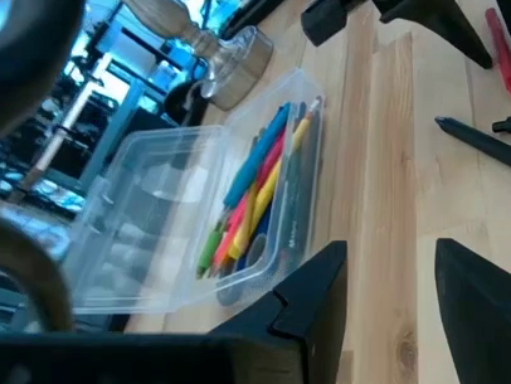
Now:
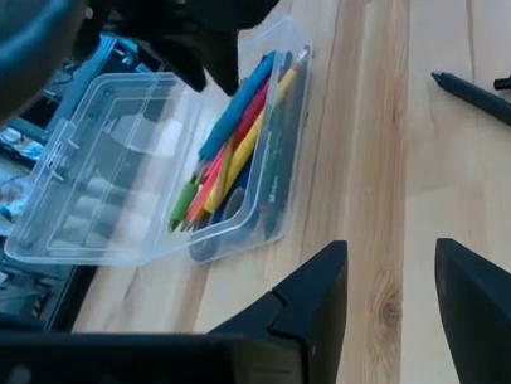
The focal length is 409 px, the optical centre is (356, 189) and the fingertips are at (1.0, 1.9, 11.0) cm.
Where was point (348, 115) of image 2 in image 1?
[359, 160]
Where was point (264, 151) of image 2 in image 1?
[283, 198]
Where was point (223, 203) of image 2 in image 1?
[246, 249]
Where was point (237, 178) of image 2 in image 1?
[258, 224]
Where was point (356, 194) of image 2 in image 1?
[370, 237]
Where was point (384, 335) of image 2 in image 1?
[402, 373]
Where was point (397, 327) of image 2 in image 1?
[413, 366]
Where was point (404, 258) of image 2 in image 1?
[417, 299]
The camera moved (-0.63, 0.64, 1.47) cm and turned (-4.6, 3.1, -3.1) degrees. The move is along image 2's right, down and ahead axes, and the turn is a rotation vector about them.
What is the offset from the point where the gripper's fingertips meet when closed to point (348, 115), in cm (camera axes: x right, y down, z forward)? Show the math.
Match in image 1: (359, 160)
Lens distortion: small, but the parallax is too slight for a reliable depth
Depth by eye ≈ 29.3 cm
Right of the camera = (x − centre x) × depth / focal length = (348 − 356) × 29.3 / 409 = -0.6 cm
Down from the camera = (y − centre y) × depth / focal length = (115 − 189) × 29.3 / 409 = -5.3 cm
From the fingertips = (right, down, depth) − fingertips = (-0.6, -5.3, 29.3) − (1.0, 1.9, 11.0) = (-1.6, -7.2, 18.3) cm
Would closing now pinch that exact spot? no
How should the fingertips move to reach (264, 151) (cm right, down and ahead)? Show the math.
Match in image 1: (283, 198)
Lens distortion: small, but the parallax is too slight for a reliable depth
Depth by eye ≈ 27.5 cm
Right of the camera = (x − centre x) × depth / focal length = (264 − 356) × 27.5 / 409 = -6.2 cm
Down from the camera = (y − centre y) × depth / focal length = (151 − 189) × 27.5 / 409 = -2.6 cm
From the fingertips = (right, down, depth) − fingertips = (-6.2, -2.6, 27.5) − (1.0, 1.9, 11.0) = (-7.2, -4.5, 16.5) cm
Would closing now pinch that exact spot? no
